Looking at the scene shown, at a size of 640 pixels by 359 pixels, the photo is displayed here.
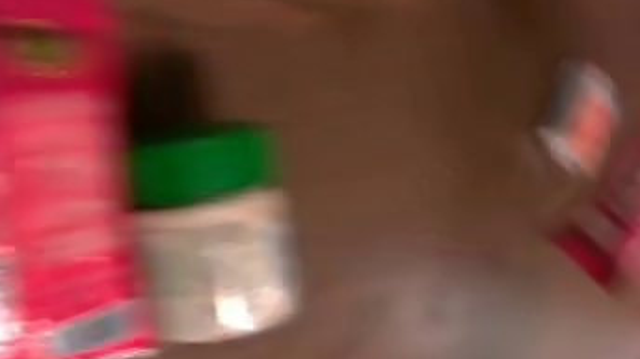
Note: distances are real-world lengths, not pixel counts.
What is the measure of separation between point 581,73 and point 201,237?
17.92 inches

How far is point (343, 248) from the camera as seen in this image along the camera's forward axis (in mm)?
371

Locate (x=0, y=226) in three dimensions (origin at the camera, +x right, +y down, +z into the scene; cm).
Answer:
(-11.0, 1.6, 19.7)

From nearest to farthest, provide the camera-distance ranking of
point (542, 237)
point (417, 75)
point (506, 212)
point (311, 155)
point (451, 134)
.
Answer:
1. point (311, 155)
2. point (417, 75)
3. point (451, 134)
4. point (506, 212)
5. point (542, 237)

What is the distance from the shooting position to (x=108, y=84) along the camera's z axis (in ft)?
0.76

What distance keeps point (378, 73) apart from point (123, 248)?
0.21m

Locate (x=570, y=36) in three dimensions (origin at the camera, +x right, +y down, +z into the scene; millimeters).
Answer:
(212, -121, 554)

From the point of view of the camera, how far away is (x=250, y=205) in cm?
23.4

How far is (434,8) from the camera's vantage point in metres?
0.42

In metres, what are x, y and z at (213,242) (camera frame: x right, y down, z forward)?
(-0.041, 0.024, 0.228)

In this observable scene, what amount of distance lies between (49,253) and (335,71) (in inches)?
7.95

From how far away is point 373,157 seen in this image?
1.261ft

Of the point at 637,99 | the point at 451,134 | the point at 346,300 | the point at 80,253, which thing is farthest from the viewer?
the point at 637,99

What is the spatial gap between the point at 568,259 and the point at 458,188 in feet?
0.67

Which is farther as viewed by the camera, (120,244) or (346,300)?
(346,300)

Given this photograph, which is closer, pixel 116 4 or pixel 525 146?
pixel 116 4

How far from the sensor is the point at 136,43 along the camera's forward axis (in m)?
0.27

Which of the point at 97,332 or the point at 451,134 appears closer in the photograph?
the point at 97,332

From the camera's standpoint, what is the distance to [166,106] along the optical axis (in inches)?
10.99

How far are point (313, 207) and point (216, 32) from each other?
11.2cm

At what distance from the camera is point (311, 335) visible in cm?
35.6

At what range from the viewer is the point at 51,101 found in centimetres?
20.9

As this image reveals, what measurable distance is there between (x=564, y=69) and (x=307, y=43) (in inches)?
11.98
